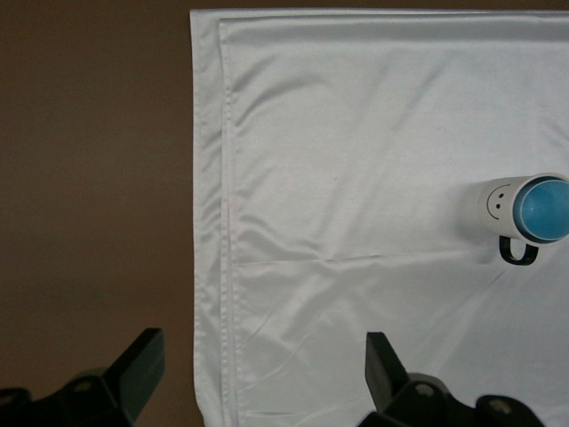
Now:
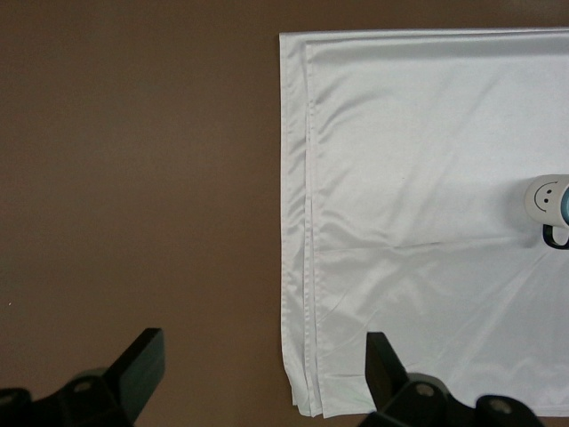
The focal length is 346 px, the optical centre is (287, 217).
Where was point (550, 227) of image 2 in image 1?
[508, 239]
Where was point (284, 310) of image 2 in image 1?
[198, 333]
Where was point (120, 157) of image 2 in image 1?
[6, 148]
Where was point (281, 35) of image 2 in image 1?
[192, 11]
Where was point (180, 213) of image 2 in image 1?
[77, 216]
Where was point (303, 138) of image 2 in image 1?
[219, 130]
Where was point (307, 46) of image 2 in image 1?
[220, 25]
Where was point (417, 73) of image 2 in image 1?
[350, 58]
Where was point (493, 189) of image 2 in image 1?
[441, 193]
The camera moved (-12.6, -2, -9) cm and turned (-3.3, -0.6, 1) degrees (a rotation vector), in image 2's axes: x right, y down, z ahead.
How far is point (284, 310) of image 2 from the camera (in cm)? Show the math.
Same point in image 1: (198, 333)
Lens distortion: small
Corrected for the turn = (198, 333) rotated by (3.3, 0.6, -1) degrees = (205, 312)
Shift in x = 205 − 284 = -79 px
Pixels from centre = 205 − 287 = -82 px
Depth = (focal length × move right − pixels from centre × move ahead) ÷ shift = (346 × (-12.6) − (-82) × (-9)) ÷ (-79) = (-4359.6 − 738) ÷ (-79) = -5097.6 ÷ (-79) = 64.5 cm
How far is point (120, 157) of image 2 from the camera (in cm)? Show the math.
Same point in image 1: (6, 148)
Lens distortion: small
Corrected for the turn = (6, 148) rotated by (3.3, 0.6, -1) degrees = (7, 133)
Shift in x = 7 − 120 = -113 px
Pixels from centre = 7 − 287 = -280 px
Depth = (focal length × move right − pixels from centre × move ahead) ÷ shift = (346 × (-12.6) − (-280) × (-9)) ÷ (-113) = (-4359.6 − 2520) ÷ (-113) = -6879.6 ÷ (-113) = 60.9 cm
